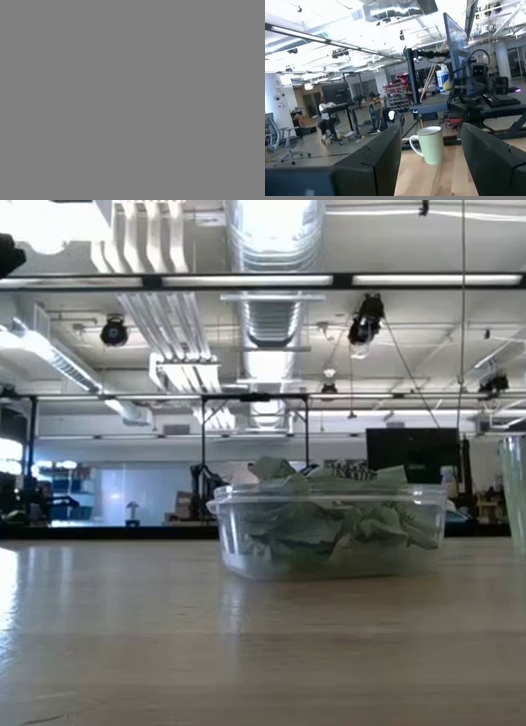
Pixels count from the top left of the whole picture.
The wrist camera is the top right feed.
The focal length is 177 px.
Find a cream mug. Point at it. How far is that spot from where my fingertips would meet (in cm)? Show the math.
Where the fingertips would meet: pixel (432, 130), depth ≈ 11.0 cm
Cream mug: pixel (430, 144), depth ≈ 54.1 cm
Forward = object depth - fingertip depth = 54.1 - 11.0 = 43.1 cm
Right of the fingertips ≈ 3.3 cm
Down from the fingertips ≈ 11.8 cm
Total distance = sqrt(forward^2 + right^2 + down^2) = sqrt(43.1^2 + 3.3^2 + 11.8^2) = 44.8 cm
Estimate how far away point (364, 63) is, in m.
4.59
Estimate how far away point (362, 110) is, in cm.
419.0
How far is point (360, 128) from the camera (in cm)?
387.0
